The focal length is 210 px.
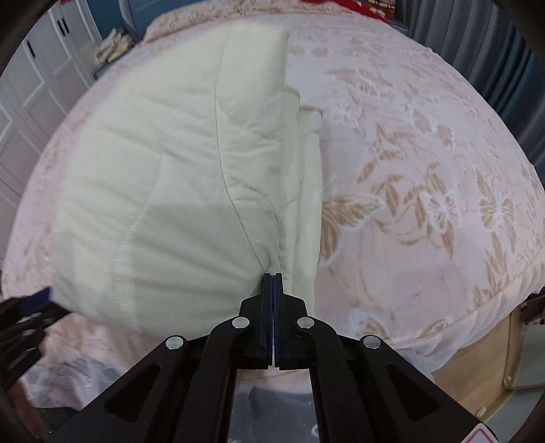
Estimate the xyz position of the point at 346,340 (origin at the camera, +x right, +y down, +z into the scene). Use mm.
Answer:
(29, 44, 72)

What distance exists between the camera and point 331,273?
180 mm

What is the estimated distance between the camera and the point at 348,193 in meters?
0.210

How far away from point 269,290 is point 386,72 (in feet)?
1.762

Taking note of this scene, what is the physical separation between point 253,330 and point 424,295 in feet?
0.580

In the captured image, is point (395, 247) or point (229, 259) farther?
point (395, 247)

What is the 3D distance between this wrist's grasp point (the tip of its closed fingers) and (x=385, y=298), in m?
0.108

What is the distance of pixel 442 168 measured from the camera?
21.8 cm

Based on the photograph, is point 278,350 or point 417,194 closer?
point 278,350

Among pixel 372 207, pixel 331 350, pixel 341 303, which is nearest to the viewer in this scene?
pixel 331 350

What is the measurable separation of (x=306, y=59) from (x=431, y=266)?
1.569 feet

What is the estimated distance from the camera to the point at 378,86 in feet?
1.011

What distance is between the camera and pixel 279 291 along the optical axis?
102 mm

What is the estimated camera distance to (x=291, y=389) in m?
0.143

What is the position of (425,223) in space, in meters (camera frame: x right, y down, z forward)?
(0.166, -0.007, 0.188)

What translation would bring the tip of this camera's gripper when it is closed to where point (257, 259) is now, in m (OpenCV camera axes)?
(-0.011, -0.018, 0.000)

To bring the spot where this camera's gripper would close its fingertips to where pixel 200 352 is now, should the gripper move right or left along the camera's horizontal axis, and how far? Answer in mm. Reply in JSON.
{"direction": "left", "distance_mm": 29}

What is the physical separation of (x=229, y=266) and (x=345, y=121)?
257 millimetres

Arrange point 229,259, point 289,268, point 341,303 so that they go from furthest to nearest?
1. point 341,303
2. point 289,268
3. point 229,259

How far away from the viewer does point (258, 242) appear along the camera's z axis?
0.131 meters

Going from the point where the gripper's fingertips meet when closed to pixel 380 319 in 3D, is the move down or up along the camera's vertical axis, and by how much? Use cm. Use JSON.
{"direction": "down", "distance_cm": 4.3}

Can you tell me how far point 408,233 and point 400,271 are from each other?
42 mm

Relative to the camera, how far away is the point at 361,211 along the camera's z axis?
200 millimetres

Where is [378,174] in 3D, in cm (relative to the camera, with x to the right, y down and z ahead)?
(12.2, -6.3, 21.8)

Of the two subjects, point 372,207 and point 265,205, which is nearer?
point 265,205

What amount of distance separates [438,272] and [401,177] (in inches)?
4.68

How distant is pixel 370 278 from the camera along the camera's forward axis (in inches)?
6.82
